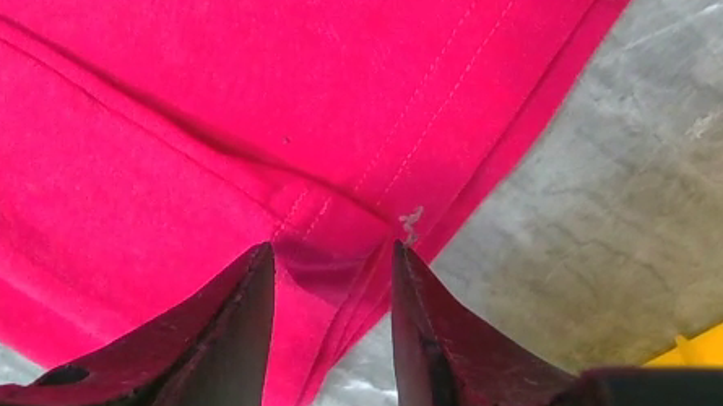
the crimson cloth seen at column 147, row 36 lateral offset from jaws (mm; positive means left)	43
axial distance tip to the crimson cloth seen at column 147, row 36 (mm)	39
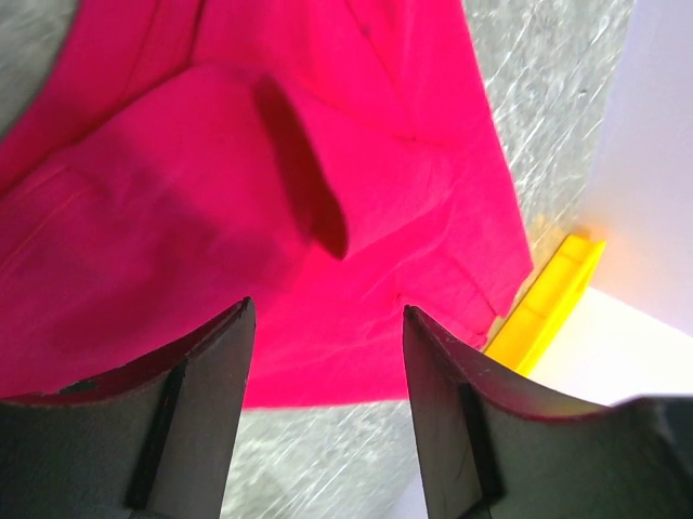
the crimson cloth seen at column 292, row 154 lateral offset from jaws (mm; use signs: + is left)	15
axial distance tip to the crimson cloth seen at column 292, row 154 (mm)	58
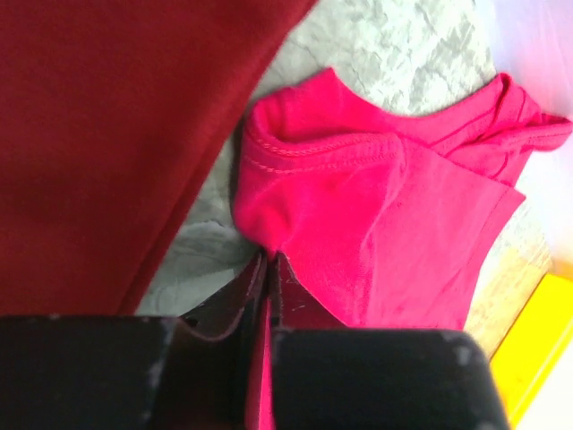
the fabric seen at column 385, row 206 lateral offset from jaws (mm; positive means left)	-53
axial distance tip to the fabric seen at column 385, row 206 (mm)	30
